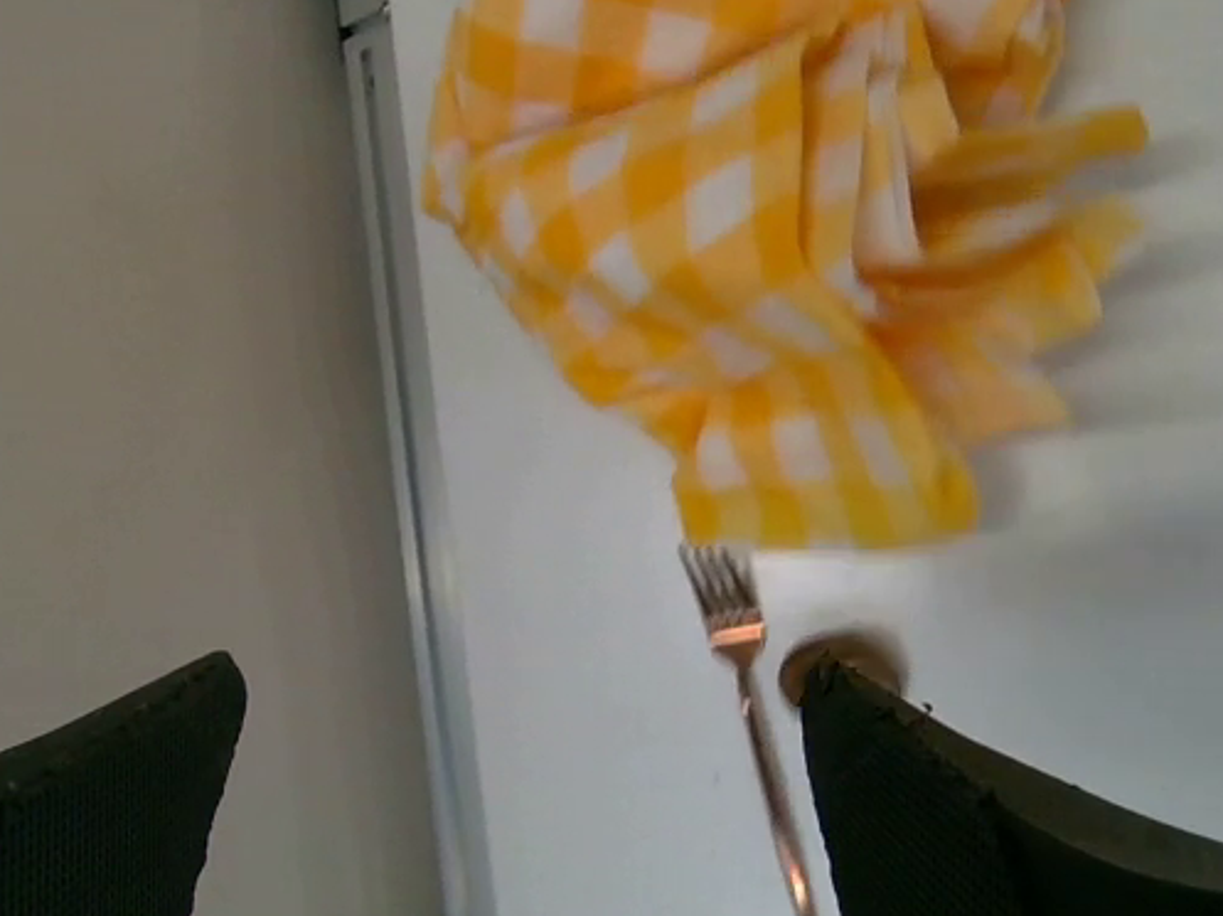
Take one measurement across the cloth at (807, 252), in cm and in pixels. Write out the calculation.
True size ≈ 25.0 cm
Endpoints: (471, 252), (1123, 252)
Apparent size = 1123 − 471 = 652 px
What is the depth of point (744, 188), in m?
0.282
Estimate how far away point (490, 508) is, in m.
0.504
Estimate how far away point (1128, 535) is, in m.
0.358
